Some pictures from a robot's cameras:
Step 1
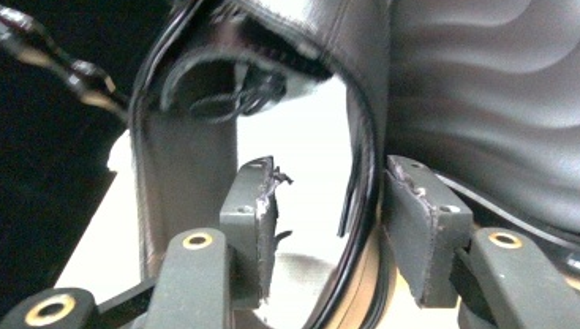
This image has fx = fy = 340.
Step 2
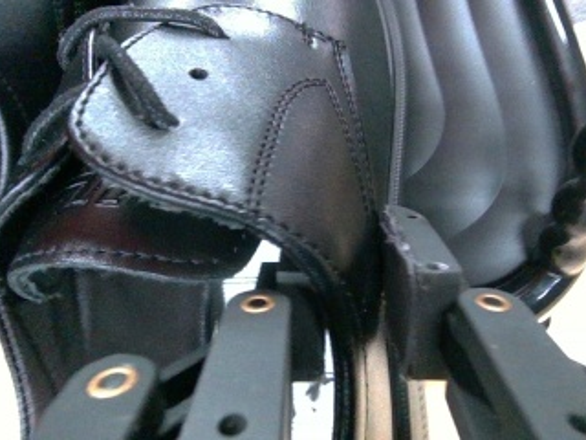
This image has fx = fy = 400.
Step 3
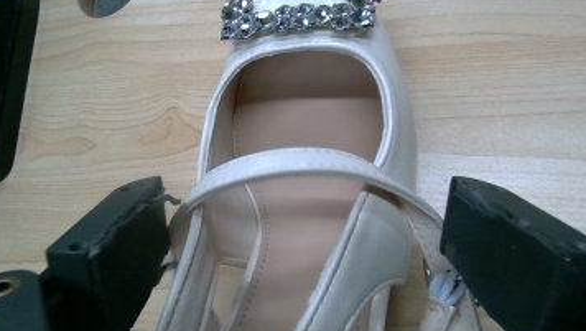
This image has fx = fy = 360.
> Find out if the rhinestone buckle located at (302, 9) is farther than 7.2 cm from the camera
Yes
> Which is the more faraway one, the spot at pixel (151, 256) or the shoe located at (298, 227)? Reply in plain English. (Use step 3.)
the shoe located at (298, 227)
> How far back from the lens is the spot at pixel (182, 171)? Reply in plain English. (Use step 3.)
The depth is 17.2 cm.
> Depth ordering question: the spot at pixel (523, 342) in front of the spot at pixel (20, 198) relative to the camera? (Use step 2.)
Yes
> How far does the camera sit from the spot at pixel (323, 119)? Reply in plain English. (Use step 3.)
Depth: 15.0 cm.
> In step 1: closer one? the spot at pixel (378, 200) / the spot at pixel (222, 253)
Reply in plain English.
That would be the spot at pixel (222, 253).
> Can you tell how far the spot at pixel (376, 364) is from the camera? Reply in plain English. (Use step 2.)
I'd estimate 9.1 cm.
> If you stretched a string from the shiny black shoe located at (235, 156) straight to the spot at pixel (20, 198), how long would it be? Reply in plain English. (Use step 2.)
They're about 4.7 cm apart.
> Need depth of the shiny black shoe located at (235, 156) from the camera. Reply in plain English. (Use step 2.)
Roughly 7.4 cm.
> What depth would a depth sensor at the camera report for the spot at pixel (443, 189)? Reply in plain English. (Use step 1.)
That's 8.3 cm.
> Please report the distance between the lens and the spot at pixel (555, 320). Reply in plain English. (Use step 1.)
Its depth is about 5.0 cm.
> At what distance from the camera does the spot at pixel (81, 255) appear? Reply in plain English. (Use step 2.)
Approximately 7.1 cm.
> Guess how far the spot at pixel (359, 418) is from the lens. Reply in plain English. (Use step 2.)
Its depth is about 8.6 cm.
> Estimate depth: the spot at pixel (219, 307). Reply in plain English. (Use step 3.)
About 14.9 cm.
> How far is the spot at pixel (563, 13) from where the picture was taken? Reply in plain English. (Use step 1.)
15.2 cm or so.
